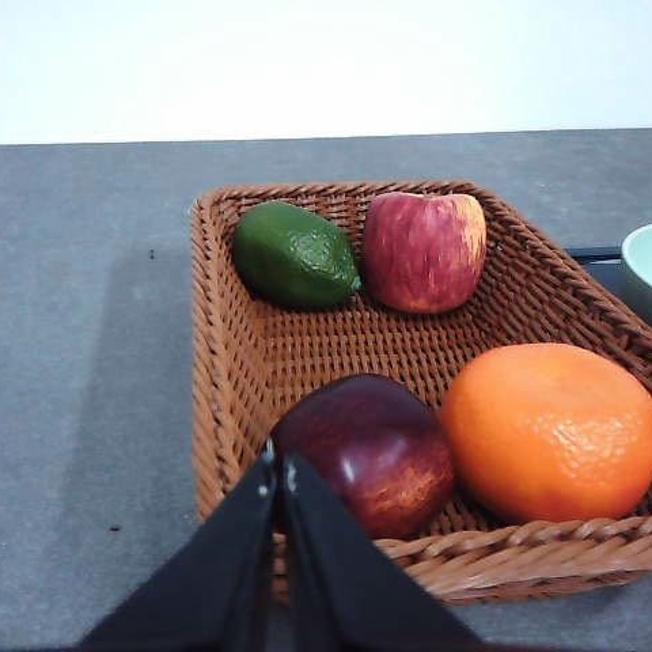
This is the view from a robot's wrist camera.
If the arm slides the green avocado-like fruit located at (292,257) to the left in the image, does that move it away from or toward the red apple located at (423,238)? Away from.
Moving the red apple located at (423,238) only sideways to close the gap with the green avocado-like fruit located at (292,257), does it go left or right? Left.
